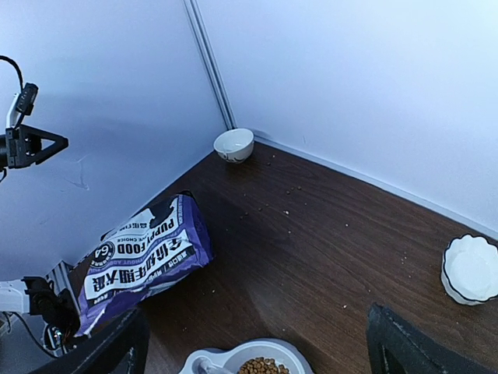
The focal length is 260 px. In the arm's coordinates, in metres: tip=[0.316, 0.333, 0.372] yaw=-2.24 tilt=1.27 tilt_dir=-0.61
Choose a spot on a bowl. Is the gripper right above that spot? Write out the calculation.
Bowl: at (229, 361)
Where the gripper would land: below the image
Offset right in the image ≈ -0.110 m
Offset up in the image ≈ 0.048 m
Image right, in the arm's axes = (cos(yaw), sin(yaw)) = (cos(-2.24), sin(-2.24)) = (-0.620, -0.784)
Image up, in the arm's axes = (-sin(yaw), cos(yaw)) = (0.784, -0.620)
Move = offset right × image right + offset up × image up = -0.110 × (-0.620, -0.784) + 0.048 × (0.784, -0.620) = (0.106, 0.056) m
Target = tip + move = (0.316, 0.333) + (0.106, 0.056) = (0.422, 0.389) m
Distance to move = √(0.106² + 0.056²) = 0.120 m
Lined up (within 0.02 m)? 0.120 ≥ 0.02, so no
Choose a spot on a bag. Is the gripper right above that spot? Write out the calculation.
Bag: at (141, 259)
Where the gripper would land: below the image
Offset right in the image ≈ -0.253 m
Offset up in the image ≈ 0.204 m
Image right, in the arm's axes = (cos(yaw), sin(yaw)) = (cos(-2.24), sin(-2.24)) = (-0.620, -0.784)
Image up, in the arm's axes = (-sin(yaw), cos(yaw)) = (0.784, -0.620)
Move = offset right × image right + offset up × image up = -0.253 × (-0.620, -0.784) + 0.204 × (0.784, -0.620) = (0.317, 0.072) m
Target = tip + move = (0.316, 0.333) + (0.317, 0.072) = (0.633, 0.405) m
Distance to move = √(0.317² + 0.072²) = 0.325 m
Lined up (within 0.02 m)? 0.325 ≥ 0.02, so no
